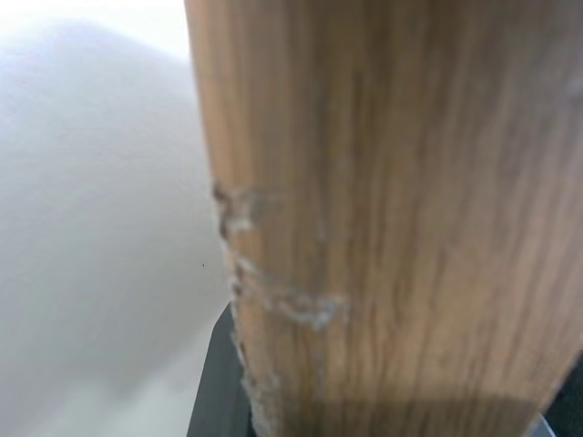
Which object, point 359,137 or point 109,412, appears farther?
point 109,412

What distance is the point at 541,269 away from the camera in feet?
0.165

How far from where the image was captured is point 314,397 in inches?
2.32

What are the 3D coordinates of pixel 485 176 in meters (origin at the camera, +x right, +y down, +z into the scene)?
(0.025, -0.006, 0.046)

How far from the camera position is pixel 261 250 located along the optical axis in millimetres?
52

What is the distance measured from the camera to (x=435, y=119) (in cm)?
4.4

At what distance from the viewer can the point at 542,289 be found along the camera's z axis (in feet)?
0.168

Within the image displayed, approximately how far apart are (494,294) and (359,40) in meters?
0.039

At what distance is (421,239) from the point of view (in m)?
0.048

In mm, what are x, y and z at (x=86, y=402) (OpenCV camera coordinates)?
(-73, 65, 126)

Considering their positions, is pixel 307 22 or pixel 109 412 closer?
pixel 307 22

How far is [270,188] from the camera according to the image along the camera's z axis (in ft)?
0.160

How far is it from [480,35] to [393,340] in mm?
41

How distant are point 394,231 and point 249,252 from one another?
0.069 ft

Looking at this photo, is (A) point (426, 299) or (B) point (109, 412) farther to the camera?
(B) point (109, 412)

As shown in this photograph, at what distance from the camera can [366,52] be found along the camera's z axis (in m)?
0.040

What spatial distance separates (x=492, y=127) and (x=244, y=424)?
0.061 m

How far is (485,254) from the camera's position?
4.9 centimetres

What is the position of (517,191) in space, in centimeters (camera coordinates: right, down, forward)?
(3.0, -0.4, 4.7)

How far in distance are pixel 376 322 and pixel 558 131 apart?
34 millimetres
